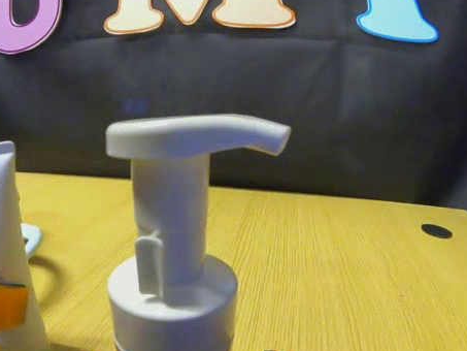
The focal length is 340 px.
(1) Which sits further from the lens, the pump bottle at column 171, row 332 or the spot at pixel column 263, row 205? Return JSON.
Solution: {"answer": "spot at pixel column 263, row 205"}
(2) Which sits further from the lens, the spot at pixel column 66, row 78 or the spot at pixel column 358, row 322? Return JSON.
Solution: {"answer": "spot at pixel column 66, row 78"}
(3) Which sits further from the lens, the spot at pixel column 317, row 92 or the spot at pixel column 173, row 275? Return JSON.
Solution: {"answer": "spot at pixel column 317, row 92"}
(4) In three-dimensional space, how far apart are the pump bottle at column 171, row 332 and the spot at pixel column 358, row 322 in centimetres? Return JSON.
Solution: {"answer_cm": 24.5}
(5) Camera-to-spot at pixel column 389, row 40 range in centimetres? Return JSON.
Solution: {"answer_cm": 53.8}
